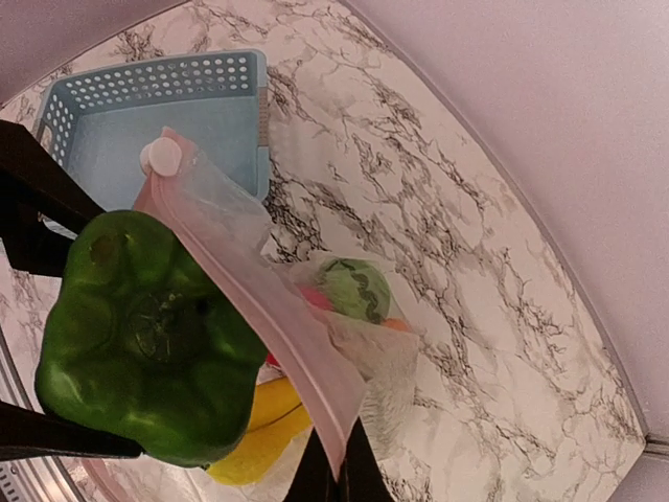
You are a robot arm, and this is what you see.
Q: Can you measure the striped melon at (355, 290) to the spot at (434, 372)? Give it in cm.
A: 14.0 centimeters
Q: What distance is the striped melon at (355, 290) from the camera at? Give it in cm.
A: 36.7 centimeters
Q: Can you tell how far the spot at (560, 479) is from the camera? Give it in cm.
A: 36.3 centimeters
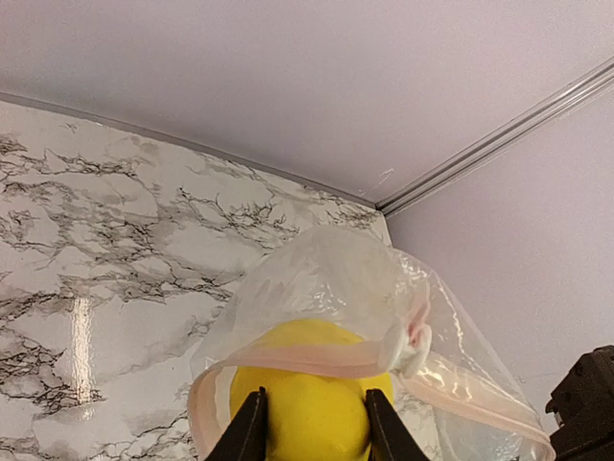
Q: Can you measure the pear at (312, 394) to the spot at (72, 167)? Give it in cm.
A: 36.6 centimeters
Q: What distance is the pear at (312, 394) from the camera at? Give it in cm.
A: 8.4 centimeters
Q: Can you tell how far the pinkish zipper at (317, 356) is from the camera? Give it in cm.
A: 9.9 centimeters
